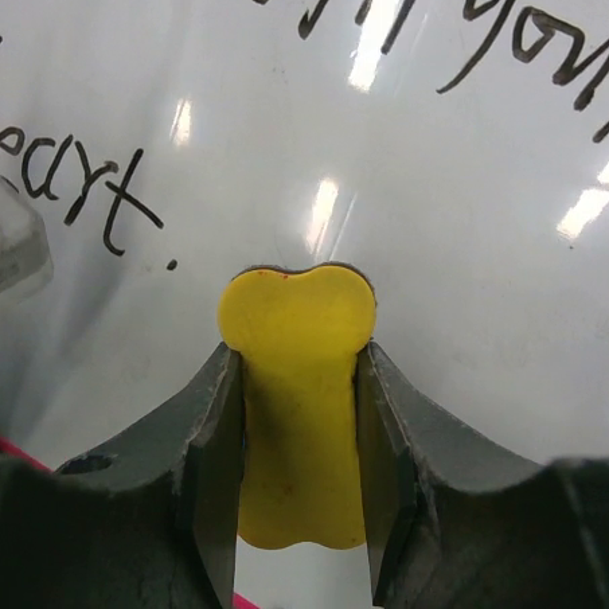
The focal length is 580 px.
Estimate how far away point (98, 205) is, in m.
0.223
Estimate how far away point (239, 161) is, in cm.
20.6
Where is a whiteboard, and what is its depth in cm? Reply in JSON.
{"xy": [602, 218], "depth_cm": 18.1}
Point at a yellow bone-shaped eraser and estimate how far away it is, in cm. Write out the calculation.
Position in the image: (293, 316)
Edges: (296, 273), (296, 542)
Apparent span = 542 − 273 = 269 px
True span ≈ 6.3 cm
Depth = focal length × true span ÷ apparent span = 580 × 6.3 ÷ 269 = 13.6 cm
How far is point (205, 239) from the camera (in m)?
0.216
